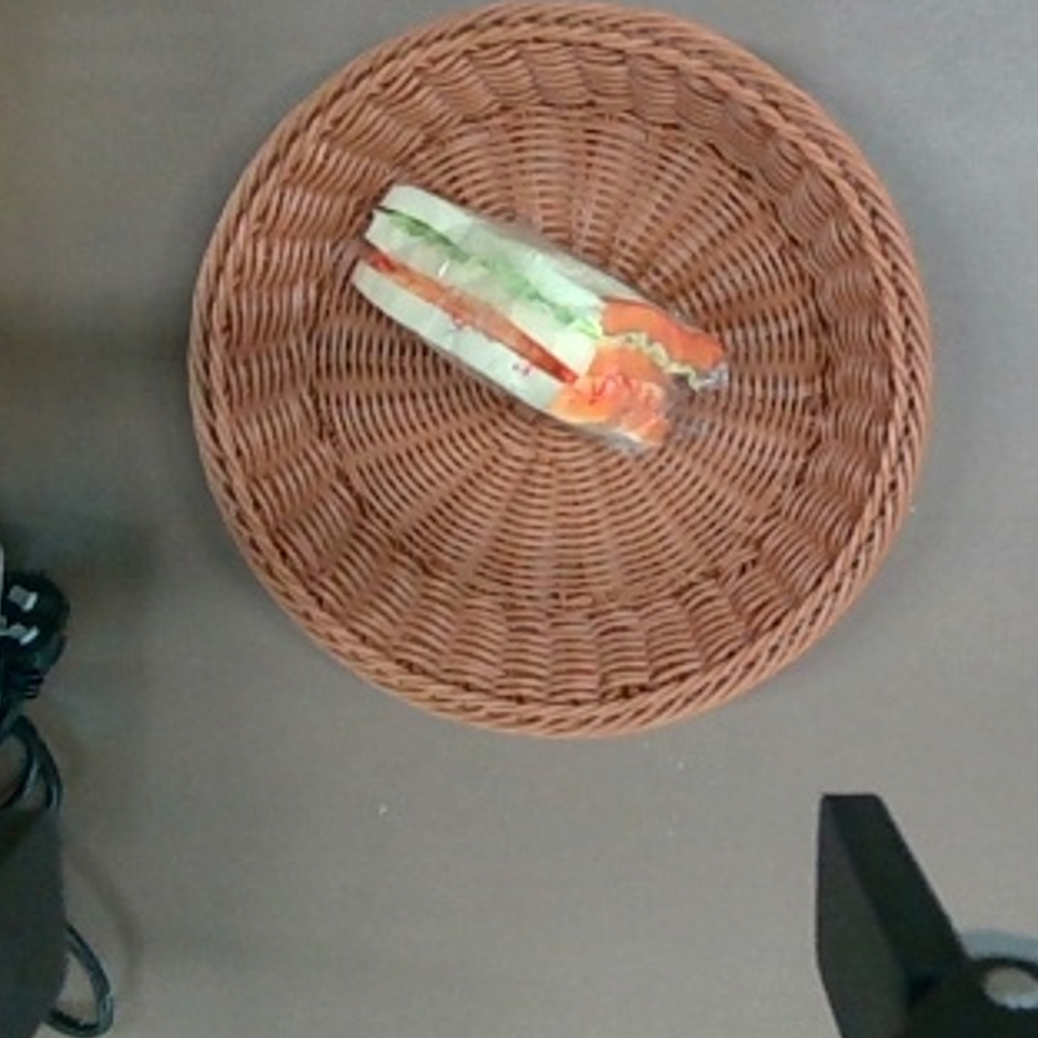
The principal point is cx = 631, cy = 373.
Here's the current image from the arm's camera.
Q: Tell me the x, y and z of the sandwich as seen from the camera, in cm, with x right, y down, z forward.
A: (-3.1, -1.9, 44.4)
